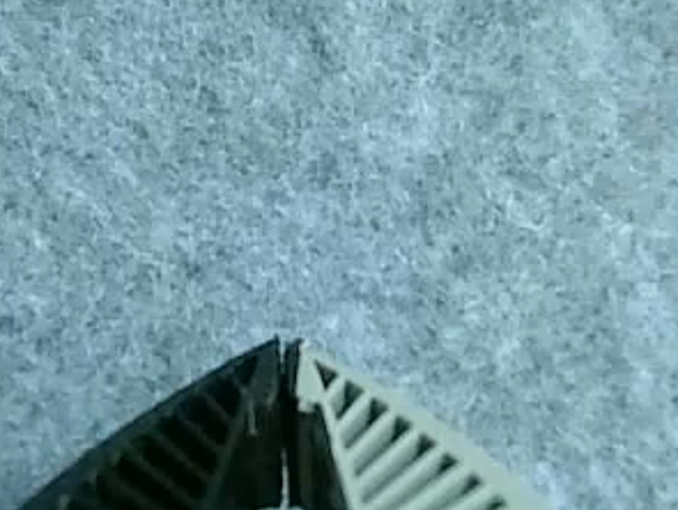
Query: Which is at a greater distance from the camera, the spot at [203, 371] or the spot at [116, 495]?
a) the spot at [116, 495]
b) the spot at [203, 371]
Result: b
Query: For this photo, is the spot at [621, 329] or the spot at [148, 499] closer to the camera?
a) the spot at [621, 329]
b) the spot at [148, 499]
Result: b
Query: Camera distance of the spot at [187, 288]?
a) 67mm
b) 132mm
Result: b
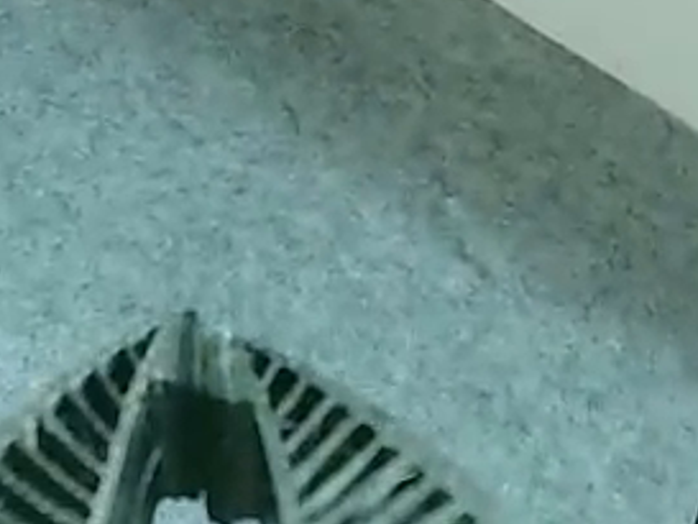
Query: Camera distance of the spot at [384, 31]?
a) 422mm
b) 679mm
Result: a
